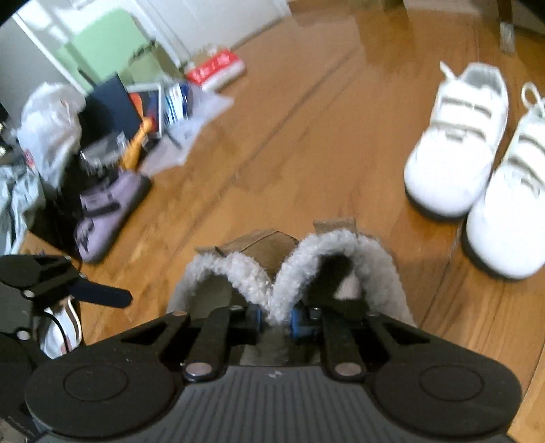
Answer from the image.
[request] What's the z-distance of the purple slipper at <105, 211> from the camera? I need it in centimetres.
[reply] Approximately 44.7 centimetres
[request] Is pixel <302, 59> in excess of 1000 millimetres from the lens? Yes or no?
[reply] No
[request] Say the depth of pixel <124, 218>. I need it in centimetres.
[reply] Approximately 45.1 centimetres
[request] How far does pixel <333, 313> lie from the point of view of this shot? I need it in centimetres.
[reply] Approximately 9.0 centimetres
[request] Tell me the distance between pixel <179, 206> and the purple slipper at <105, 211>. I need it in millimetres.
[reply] Approximately 208 millimetres
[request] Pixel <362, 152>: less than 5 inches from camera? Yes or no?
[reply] No
